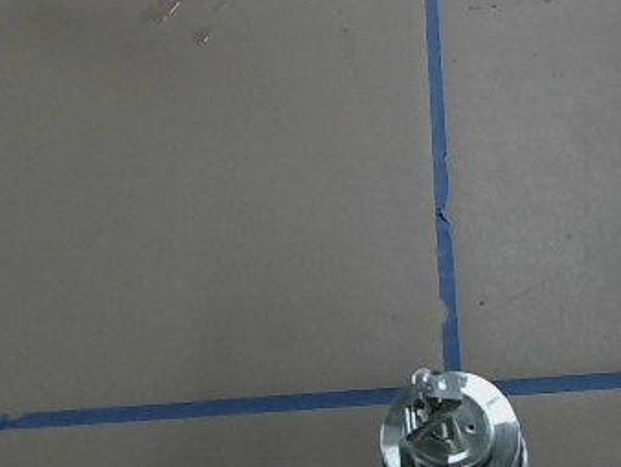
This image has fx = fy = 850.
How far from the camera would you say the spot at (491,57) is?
The depth is 630 mm.
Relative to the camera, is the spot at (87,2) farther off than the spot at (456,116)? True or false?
True
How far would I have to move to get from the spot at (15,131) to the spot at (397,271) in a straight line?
About 318 mm, straight-line.
